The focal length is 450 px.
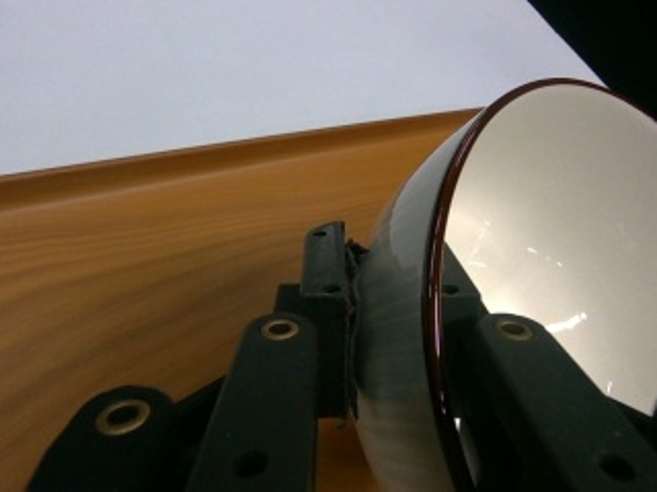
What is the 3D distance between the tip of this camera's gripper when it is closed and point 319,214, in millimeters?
115

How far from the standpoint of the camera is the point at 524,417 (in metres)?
0.054

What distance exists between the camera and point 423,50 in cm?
36.7

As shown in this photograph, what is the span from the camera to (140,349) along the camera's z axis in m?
0.158

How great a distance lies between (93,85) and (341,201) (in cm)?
13.4

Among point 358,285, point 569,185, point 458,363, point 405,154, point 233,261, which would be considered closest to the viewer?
point 458,363

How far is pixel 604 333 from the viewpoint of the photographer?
0.545 feet

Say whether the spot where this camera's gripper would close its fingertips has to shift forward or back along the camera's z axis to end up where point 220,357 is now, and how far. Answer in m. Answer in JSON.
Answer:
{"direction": "forward", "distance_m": 0.056}

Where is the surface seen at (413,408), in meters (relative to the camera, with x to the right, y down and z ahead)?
(0.014, 0.027, 0.073)

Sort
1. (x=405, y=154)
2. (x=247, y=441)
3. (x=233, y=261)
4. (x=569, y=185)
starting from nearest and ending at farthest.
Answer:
(x=247, y=441) < (x=569, y=185) < (x=233, y=261) < (x=405, y=154)

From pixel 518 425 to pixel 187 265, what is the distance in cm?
15.1

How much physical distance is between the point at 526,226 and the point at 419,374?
11.6 cm

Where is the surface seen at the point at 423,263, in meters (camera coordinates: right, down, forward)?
(0.017, 0.003, 0.078)

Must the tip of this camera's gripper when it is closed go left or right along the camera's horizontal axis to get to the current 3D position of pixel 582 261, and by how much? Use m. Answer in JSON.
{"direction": "right", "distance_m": 0.086}

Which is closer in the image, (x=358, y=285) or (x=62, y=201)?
(x=358, y=285)

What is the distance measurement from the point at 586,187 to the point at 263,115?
16.6 centimetres

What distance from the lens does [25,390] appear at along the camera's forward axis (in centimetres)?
13.8

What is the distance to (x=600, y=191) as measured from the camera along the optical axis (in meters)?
0.157

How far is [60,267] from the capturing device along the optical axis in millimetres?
161

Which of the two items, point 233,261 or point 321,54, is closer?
point 233,261

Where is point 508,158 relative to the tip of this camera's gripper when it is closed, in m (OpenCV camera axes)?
(0.049, -0.031, 0.034)

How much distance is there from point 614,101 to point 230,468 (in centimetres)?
13.4

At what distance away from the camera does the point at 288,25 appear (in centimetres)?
30.7

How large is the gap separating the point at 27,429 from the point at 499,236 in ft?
0.558

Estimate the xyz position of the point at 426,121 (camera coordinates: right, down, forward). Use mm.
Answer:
(64, -82, 293)

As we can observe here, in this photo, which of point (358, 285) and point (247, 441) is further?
point (358, 285)

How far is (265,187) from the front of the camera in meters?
0.219
